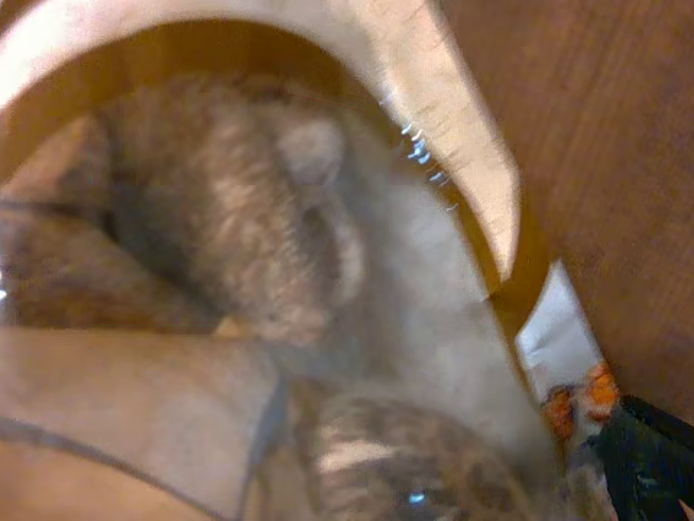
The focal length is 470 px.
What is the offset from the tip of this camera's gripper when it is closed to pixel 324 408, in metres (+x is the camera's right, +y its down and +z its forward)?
(-0.008, -0.003, 0.002)

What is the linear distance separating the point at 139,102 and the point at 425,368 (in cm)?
7.5

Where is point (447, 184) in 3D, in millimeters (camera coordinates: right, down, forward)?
(19, -14, 88)

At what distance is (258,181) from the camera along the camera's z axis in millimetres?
89

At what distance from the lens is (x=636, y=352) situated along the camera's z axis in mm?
94

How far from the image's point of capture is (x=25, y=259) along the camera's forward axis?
0.093m

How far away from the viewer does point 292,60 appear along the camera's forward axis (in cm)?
8.4

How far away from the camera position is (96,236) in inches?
3.65

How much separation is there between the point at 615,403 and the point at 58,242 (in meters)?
0.113

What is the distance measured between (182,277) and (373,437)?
51 mm

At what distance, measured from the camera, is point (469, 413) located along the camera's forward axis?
98 mm

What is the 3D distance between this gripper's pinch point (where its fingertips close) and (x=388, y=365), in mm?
14

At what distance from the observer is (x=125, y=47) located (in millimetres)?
83

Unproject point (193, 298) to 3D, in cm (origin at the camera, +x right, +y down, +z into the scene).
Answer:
(-3.0, 0.8, 9.4)

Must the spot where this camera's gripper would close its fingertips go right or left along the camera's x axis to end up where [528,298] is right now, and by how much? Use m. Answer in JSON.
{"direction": "right", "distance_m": 0.033}

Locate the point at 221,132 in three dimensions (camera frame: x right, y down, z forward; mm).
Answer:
(-23, -24, 88)

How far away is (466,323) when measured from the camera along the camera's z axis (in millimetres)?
94

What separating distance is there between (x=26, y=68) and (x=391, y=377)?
88 millimetres

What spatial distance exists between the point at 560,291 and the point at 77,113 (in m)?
0.097

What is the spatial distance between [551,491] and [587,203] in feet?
0.208

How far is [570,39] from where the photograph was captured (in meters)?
0.080
